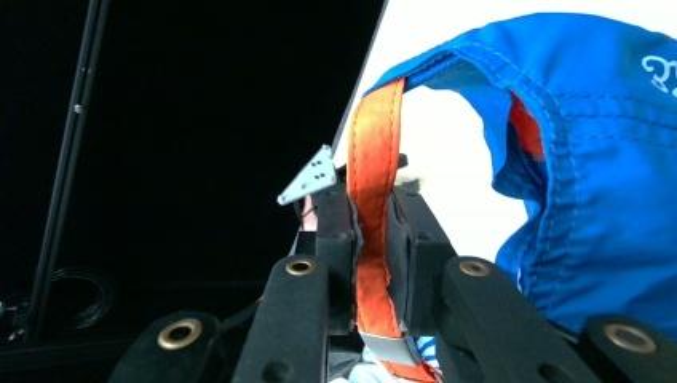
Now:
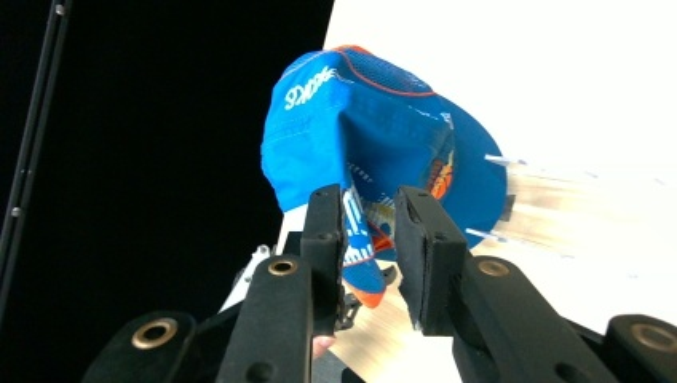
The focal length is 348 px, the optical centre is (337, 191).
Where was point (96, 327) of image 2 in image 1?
[143, 228]
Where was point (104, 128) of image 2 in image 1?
[158, 34]
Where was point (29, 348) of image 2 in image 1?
[87, 237]
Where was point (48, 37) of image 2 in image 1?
out of view
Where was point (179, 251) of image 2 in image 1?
[221, 168]
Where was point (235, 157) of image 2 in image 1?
[282, 80]
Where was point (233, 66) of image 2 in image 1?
out of view
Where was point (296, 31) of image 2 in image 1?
out of view
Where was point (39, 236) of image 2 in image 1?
[96, 136]
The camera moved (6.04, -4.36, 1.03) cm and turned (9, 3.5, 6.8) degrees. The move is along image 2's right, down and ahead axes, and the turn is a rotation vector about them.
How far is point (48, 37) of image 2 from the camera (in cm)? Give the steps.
In image 1: out of view, so can't triangulate
Depth by eye: about 88.9 cm
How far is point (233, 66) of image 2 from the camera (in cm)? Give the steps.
In image 1: out of view, so can't triangulate
Depth by eye: about 117.1 cm
